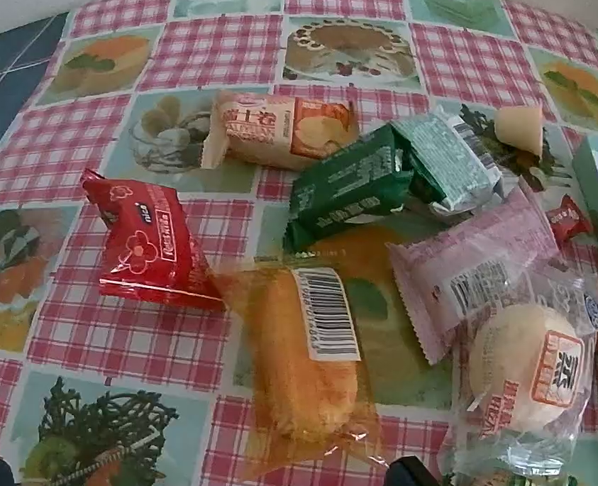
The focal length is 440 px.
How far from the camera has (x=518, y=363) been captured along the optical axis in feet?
0.525

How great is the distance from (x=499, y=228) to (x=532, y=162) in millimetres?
128

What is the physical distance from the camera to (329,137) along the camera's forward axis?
272mm

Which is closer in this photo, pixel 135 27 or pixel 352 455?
pixel 352 455

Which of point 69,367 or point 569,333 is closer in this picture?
point 569,333

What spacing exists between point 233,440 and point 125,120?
27.0 cm

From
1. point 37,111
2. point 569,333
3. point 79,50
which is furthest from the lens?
point 79,50

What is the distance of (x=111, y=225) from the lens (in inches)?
8.01

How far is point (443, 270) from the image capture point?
0.208 m

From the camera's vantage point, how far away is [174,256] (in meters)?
0.207

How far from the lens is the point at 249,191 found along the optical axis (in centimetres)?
28.1

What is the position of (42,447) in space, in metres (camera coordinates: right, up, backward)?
(-0.136, -0.108, -0.185)

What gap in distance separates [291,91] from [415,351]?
223mm

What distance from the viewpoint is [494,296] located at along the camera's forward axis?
7.87 inches

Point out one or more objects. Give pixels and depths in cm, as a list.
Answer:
- orange roll pack (277, 128): 26.6 cm
- pale green packet (447, 160): 23.5 cm
- yellow cake (302, 359): 17.3 cm
- red packet (150, 249): 19.6 cm
- pink packet (476, 267): 20.5 cm

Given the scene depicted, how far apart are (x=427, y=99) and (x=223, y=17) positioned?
0.742 feet

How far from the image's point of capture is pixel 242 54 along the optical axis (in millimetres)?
377

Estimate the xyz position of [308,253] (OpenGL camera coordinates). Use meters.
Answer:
(0.005, -0.006, -0.231)
